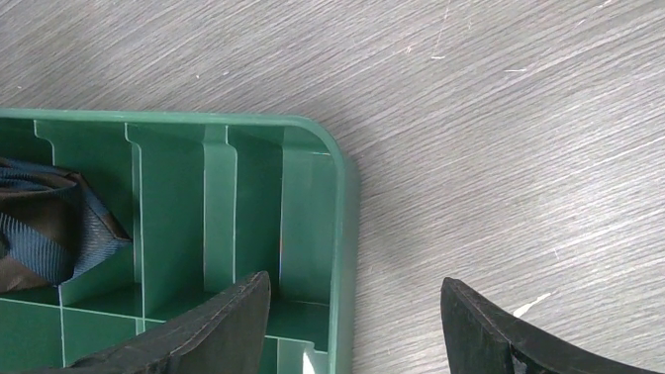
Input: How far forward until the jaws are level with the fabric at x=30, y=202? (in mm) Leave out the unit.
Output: 69
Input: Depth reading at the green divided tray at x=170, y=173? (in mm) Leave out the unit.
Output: 272
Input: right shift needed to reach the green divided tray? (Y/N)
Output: N
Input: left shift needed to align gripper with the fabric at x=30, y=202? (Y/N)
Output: Y
